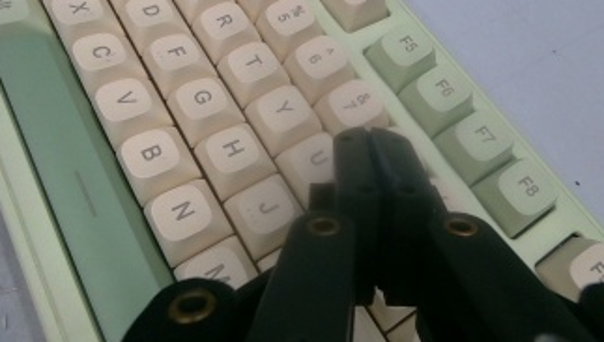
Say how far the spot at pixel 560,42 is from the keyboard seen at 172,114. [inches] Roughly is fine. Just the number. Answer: 7
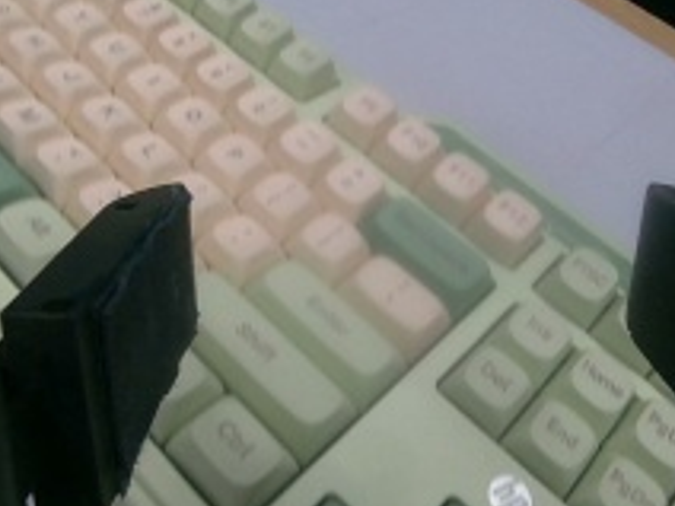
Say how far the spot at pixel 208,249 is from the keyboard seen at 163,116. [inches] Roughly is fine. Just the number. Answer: 2
